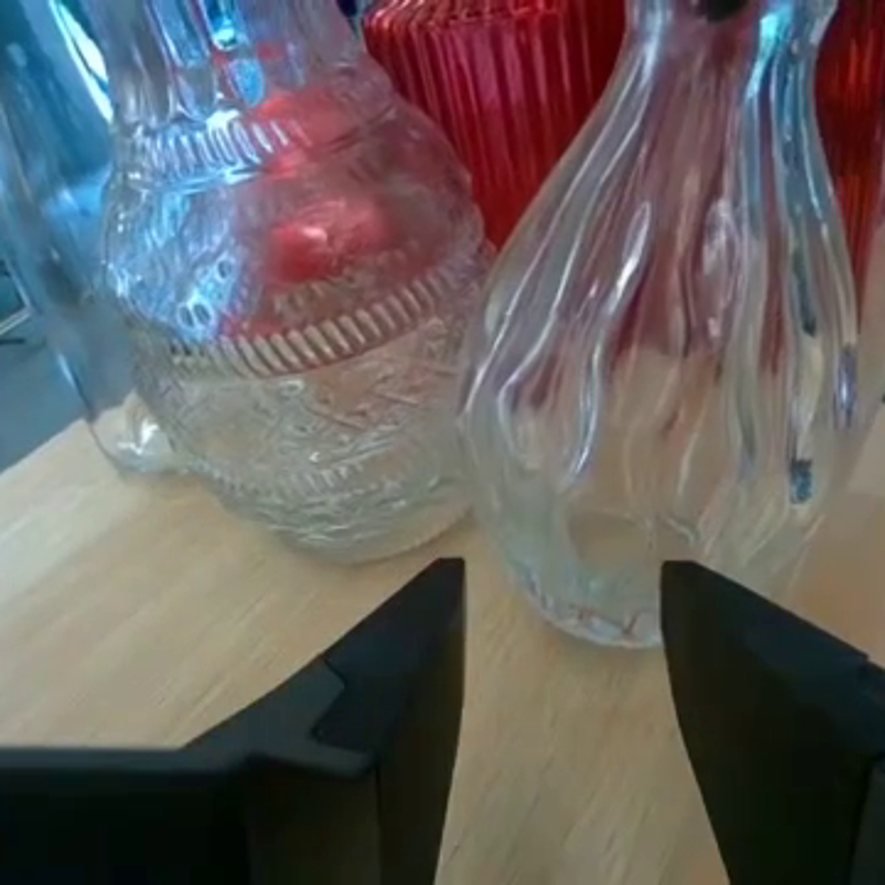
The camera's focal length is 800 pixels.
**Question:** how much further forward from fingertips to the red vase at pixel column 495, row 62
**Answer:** 7.7 centimeters

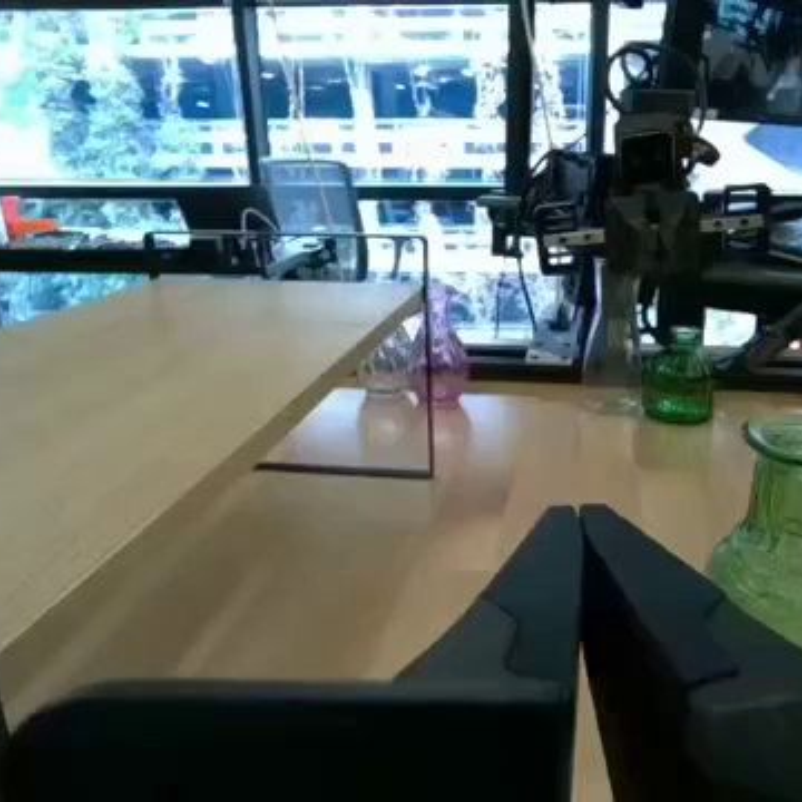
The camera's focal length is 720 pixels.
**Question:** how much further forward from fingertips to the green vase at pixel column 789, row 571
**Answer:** 14.1 centimeters

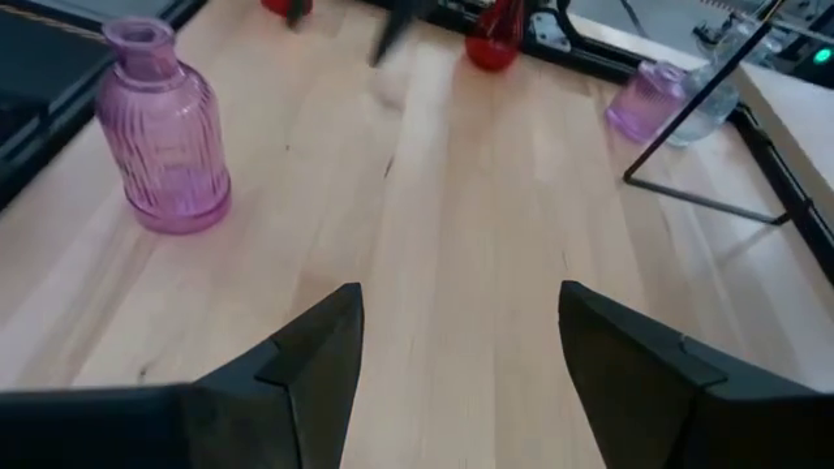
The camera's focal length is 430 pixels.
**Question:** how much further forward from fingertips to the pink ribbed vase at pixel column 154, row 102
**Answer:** 13.1 centimeters

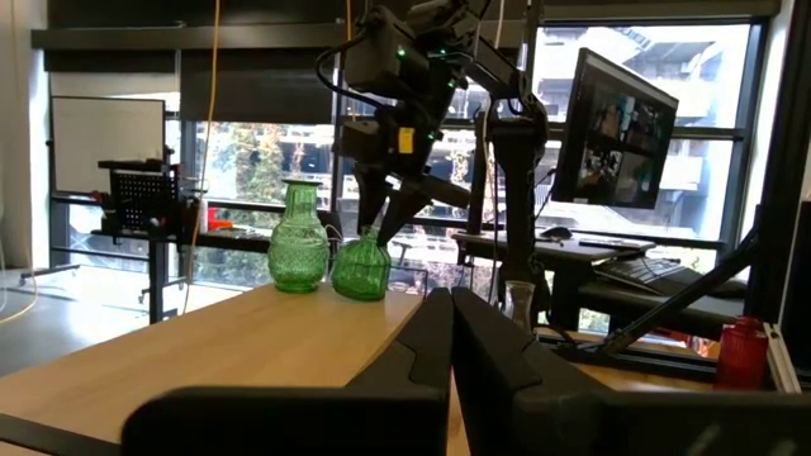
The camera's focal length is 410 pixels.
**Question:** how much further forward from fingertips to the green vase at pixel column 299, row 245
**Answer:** 35.0 centimeters

